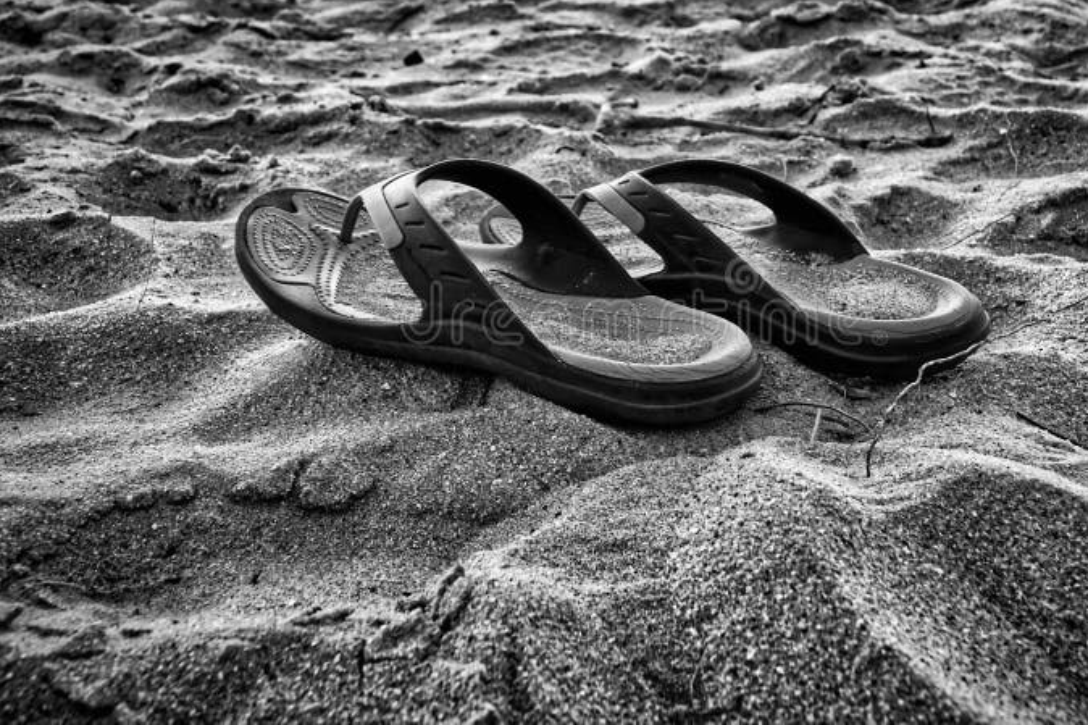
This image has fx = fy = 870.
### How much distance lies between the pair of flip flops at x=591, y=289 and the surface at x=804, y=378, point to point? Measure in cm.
I'd say 11.6 cm.

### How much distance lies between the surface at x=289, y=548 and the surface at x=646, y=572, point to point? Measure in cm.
I'd say 13.3 cm.

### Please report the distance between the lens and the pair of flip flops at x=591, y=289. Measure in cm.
Roughly 44.5 cm.

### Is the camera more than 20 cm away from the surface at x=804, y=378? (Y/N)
Y

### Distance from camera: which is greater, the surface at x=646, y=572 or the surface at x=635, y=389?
That would be the surface at x=635, y=389.

